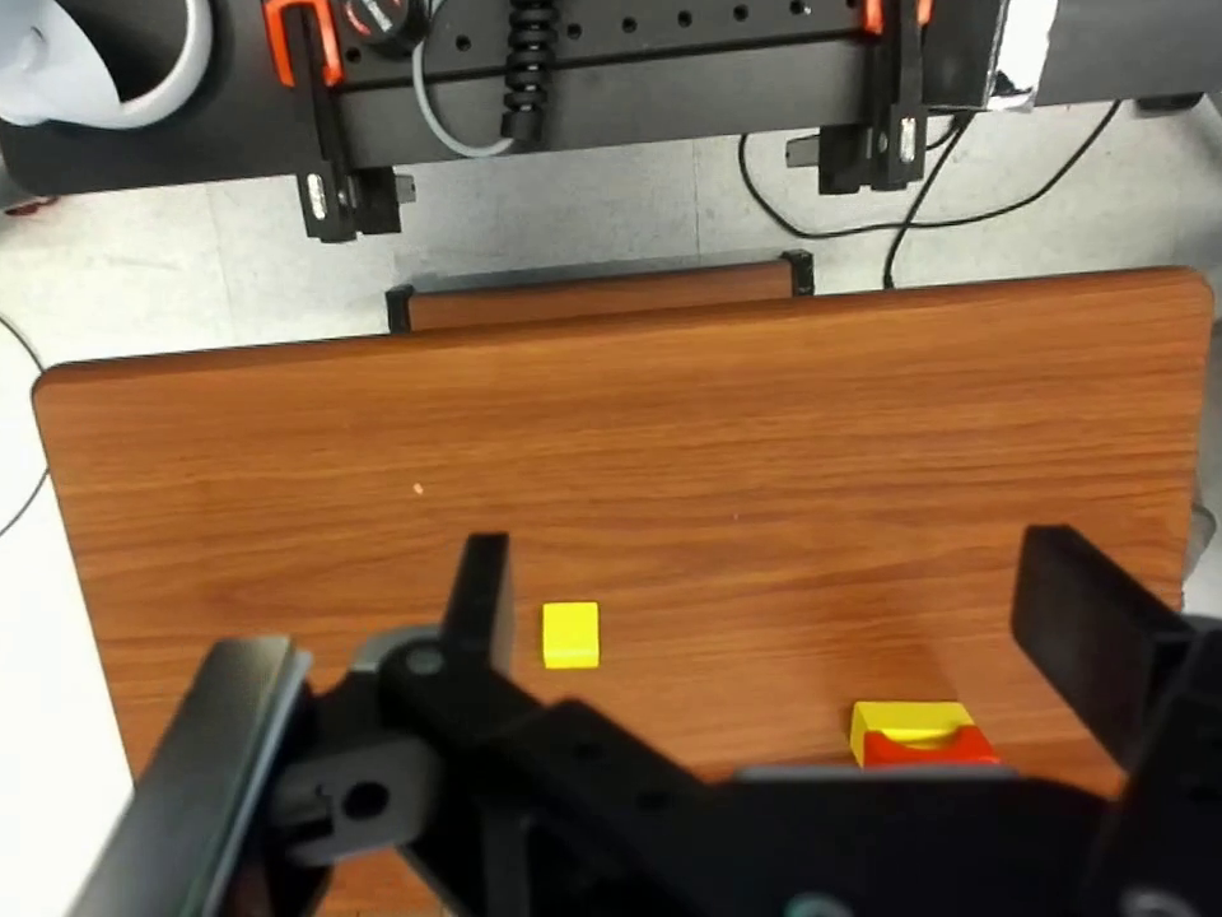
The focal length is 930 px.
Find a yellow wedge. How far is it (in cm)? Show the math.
Location: (569, 633)
Endpoints: (570, 601), (570, 669)
Size in the image = 669 − 601 = 68 px
Physical size ≈ 3.8 cm
Distance from the camera = focal length × physical size ÷ size in the image = 930 × 3.8 ÷ 68 = 52.0 cm
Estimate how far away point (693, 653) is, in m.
0.535
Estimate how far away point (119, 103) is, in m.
0.425
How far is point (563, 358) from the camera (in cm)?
48.1
